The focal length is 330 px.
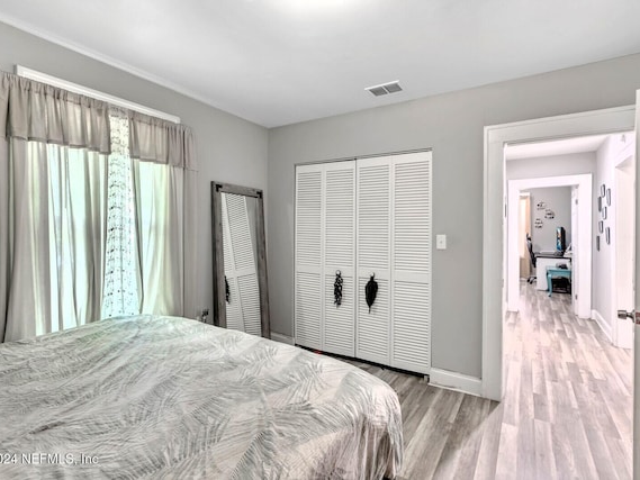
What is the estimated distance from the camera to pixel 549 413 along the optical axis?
2.32 metres

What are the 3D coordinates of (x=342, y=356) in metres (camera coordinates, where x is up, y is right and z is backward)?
(-1.24, 0.25, -3.46)

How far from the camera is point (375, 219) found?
320cm

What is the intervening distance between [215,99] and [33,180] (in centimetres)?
158

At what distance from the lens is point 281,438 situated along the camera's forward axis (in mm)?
1061

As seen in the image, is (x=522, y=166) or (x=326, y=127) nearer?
(x=326, y=127)

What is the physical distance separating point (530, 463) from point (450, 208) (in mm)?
1821

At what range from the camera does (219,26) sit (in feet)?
6.43

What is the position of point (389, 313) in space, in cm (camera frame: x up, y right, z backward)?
(-70, 68, -312)

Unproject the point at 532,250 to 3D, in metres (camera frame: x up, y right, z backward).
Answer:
(-0.27, 5.66, -8.43)

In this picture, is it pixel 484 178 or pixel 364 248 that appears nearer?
pixel 484 178

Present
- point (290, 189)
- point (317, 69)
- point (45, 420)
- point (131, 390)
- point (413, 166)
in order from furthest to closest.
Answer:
point (290, 189) > point (413, 166) > point (317, 69) > point (131, 390) > point (45, 420)

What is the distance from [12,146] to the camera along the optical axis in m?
1.96

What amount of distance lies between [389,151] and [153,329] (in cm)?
241

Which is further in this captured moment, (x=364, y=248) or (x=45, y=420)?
(x=364, y=248)

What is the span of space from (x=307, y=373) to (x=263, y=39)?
6.50 ft

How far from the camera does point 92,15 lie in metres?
1.92

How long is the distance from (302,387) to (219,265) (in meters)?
2.11

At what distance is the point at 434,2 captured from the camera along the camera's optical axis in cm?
168

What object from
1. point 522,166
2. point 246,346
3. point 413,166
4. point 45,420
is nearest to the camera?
point 45,420

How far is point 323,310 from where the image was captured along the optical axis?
3557 millimetres

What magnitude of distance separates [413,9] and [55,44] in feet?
7.32

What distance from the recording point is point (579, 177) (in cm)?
485
